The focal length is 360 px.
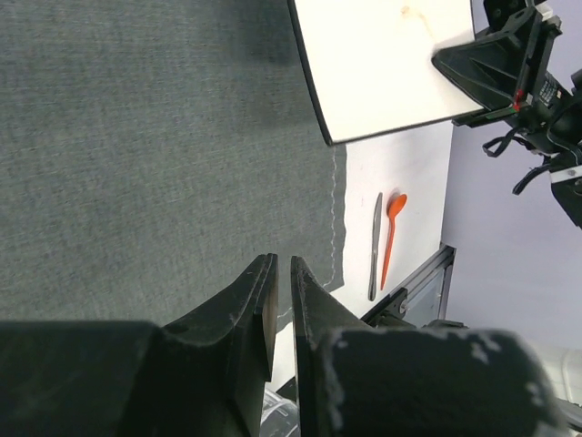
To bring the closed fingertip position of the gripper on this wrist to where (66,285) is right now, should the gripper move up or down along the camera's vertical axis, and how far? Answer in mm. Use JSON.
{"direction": "down", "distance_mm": 29}

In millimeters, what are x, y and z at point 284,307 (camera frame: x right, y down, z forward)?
(-13, 105, 439)

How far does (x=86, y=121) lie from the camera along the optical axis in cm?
23.6

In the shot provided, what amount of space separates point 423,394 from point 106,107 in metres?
0.272

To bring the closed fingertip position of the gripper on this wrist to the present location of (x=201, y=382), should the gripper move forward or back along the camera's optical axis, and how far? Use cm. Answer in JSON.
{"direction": "back", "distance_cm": 9.7}

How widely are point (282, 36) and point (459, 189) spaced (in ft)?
1.829

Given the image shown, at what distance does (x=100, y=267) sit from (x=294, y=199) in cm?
20.9

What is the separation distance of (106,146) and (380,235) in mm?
428

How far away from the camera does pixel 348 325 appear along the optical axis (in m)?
0.076

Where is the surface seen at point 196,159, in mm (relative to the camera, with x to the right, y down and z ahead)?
(-83, -53, 303)

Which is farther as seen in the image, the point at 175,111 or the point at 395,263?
the point at 395,263

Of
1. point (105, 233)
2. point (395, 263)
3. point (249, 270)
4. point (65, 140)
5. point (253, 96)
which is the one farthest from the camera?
point (395, 263)

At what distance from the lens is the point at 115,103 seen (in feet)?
0.809

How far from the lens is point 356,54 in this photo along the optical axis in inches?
9.46

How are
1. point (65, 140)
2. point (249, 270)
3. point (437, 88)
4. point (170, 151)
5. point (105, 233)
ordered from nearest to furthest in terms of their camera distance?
point (249, 270), point (65, 140), point (105, 233), point (170, 151), point (437, 88)

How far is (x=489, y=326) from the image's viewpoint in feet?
2.634

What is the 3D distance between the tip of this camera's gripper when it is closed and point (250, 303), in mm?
58

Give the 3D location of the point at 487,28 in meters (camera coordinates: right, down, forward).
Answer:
(0.197, -0.197, 0.359)

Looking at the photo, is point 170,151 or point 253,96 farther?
point 253,96

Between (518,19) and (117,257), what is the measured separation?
40.4cm

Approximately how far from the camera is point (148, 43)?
252 millimetres

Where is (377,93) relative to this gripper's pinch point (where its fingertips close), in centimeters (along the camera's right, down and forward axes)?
(6.4, -10.9, 10.6)

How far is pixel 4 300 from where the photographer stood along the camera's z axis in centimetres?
22.9

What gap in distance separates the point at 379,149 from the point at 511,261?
42.7cm

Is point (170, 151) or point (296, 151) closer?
point (170, 151)

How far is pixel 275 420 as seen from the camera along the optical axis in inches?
14.85

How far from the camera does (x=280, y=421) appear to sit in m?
0.374
